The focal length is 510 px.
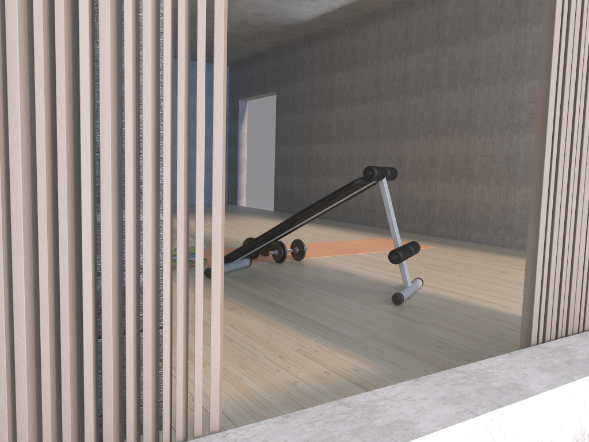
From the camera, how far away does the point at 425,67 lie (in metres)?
5.92

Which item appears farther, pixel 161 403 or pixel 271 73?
pixel 271 73

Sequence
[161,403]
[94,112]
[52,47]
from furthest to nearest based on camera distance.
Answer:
[161,403] > [94,112] > [52,47]

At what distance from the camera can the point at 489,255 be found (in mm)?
4605

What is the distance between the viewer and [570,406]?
1132 millimetres

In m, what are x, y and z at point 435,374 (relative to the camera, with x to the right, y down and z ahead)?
(0.32, 0.35, 1.14)

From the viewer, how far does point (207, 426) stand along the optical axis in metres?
1.41

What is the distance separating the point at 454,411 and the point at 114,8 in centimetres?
91

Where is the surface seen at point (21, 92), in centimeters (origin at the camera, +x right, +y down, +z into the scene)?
(-37, -17, 68)

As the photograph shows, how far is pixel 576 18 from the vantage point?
137 centimetres

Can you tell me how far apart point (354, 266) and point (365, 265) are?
0.37ft

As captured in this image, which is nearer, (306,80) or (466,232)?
(466,232)

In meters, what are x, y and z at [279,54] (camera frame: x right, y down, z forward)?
(-0.26, -2.81, 8.63)

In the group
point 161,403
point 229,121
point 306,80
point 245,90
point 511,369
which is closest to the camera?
point 511,369

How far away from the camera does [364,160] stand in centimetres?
687

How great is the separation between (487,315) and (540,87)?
1523 mm

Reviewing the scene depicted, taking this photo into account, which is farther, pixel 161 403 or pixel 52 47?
pixel 161 403

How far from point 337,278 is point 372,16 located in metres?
4.51

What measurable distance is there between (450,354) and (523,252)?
318cm

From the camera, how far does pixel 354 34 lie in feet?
22.8

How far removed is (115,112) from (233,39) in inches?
310

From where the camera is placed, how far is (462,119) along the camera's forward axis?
5.50 m

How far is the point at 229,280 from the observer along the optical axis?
3.26 meters
